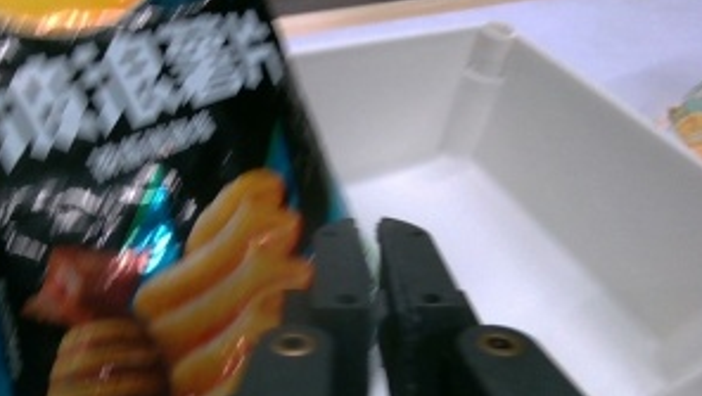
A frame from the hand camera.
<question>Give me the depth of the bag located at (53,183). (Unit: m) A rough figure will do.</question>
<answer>Roughly 0.12m.</answer>
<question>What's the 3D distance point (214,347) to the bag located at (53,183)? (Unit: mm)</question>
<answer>Just about 57mm.</answer>
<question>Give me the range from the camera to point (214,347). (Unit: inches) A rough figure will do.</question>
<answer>The camera is 5in from point (214,347).</answer>
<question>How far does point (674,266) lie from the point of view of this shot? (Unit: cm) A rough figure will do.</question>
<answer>I'd say 23cm.</answer>
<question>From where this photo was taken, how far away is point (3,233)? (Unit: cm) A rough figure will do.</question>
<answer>It's 12cm away.</answer>
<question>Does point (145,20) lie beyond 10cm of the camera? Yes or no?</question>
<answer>yes</answer>
